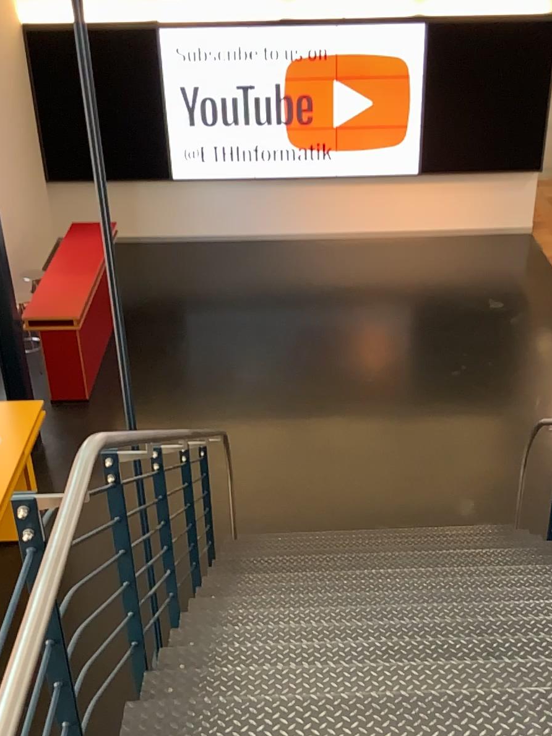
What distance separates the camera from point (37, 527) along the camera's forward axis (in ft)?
6.20

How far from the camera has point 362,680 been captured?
117 inches

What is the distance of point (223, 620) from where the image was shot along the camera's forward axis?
3732 mm

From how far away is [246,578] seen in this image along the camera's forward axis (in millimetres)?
4524

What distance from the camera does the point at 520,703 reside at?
279 centimetres

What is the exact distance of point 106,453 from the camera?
9.45 ft

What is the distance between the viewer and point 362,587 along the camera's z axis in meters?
4.35

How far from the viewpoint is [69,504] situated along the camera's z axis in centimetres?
190

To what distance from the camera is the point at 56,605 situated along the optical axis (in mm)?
2385
